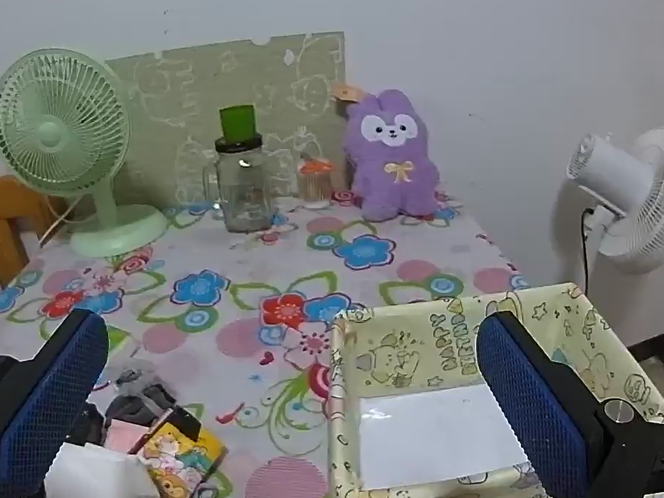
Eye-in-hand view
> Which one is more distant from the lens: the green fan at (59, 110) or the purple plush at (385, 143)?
The farther one is the purple plush.
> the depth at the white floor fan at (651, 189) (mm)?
Somewhere near 599 mm.
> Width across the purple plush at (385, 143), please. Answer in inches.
Something like 4.7 in.
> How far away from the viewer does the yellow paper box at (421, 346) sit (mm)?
The depth is 309 mm.
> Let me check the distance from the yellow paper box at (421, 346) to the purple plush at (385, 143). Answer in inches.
My estimate is 16.3 in.
